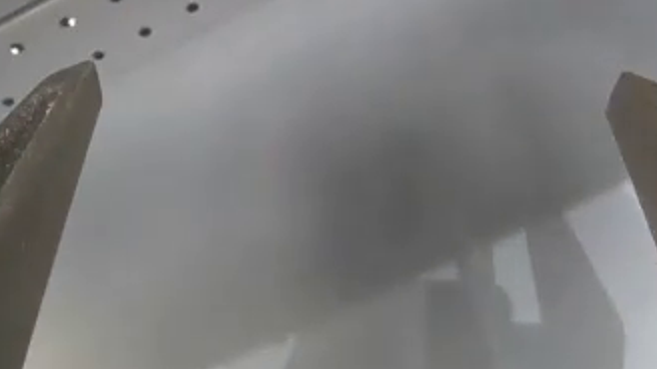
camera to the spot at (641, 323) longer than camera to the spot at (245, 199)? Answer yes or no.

no

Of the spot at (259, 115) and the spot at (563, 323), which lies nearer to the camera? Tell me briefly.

Going with the spot at (563, 323).

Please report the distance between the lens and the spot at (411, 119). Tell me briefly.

Depth: 9.9 inches.

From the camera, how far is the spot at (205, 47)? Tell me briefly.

About 11.6 inches from the camera.

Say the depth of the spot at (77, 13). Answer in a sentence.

It's roughly 10.6 inches from the lens.

